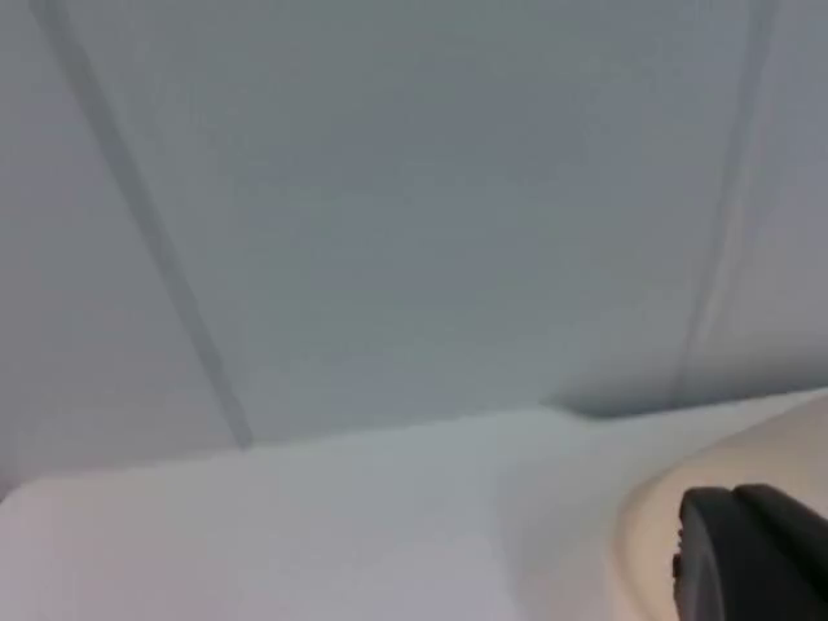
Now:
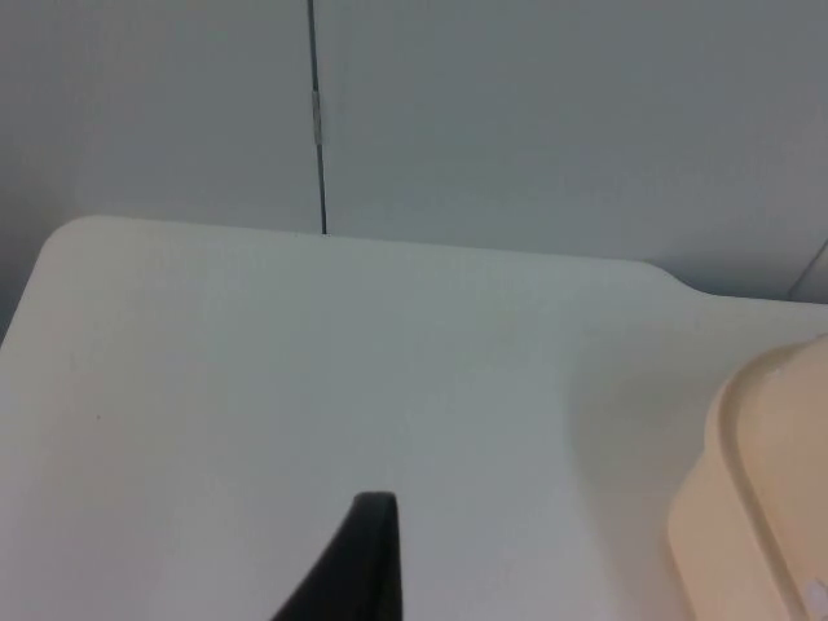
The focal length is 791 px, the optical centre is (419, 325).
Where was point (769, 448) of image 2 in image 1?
[625, 590]
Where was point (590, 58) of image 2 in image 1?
[405, 276]
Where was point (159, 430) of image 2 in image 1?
out of view
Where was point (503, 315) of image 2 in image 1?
[402, 500]
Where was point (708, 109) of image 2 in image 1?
[517, 289]
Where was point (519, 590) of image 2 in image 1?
out of view
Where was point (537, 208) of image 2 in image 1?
[407, 397]
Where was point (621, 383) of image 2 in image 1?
[520, 538]
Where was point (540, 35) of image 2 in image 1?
[356, 270]
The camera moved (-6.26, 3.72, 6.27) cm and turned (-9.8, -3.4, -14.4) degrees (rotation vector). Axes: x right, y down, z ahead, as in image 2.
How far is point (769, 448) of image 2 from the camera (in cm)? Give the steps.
Same point in image 1: (625, 590)
Lens distortion: small
Corrected for the turn = (625, 590) rotated by (9.8, 3.4, 14.4) degrees = (611, 497)
Disparity in x = 611 − 769 = -158 px
Pixels from centre = 611 − 419 = 192 px
Depth = (focal length × move right − pixels from centre × move ahead) / disparity = (791 × (-6.26) − 192 × 6.27) / (-158) = (-4951.66 − 1203.84) / (-158) = -6155.5 / (-158) = 39.0 cm
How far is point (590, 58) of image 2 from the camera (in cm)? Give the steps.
Same point in image 1: (405, 276)
Lens distortion: small
Corrected for the turn = (405, 276) rotated by (9.8, 3.4, 14.4) degrees = (482, 143)
Disparity in x = 482 − 590 = -108 px
Pixels from centre = 482 − 419 = 63 px
Depth = (focal length × move right − pixels from centre × move ahead) / disparity = (791 × (-6.26) − 63 × 6.27) / (-108) = (-4951.66 − 395.01) / (-108) = -5346.67 / (-108) = 49.5 cm
